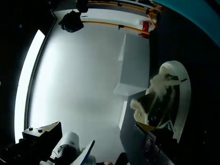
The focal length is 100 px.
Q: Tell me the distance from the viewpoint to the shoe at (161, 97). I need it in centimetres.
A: 18.0 centimetres
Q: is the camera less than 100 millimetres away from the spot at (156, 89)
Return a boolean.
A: false
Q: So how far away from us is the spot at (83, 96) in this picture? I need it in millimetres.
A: 1641 millimetres
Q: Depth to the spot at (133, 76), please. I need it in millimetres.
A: 445 millimetres
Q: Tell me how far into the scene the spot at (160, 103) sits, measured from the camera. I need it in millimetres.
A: 176 millimetres
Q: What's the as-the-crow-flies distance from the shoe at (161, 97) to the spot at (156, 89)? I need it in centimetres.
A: 2.1 centimetres
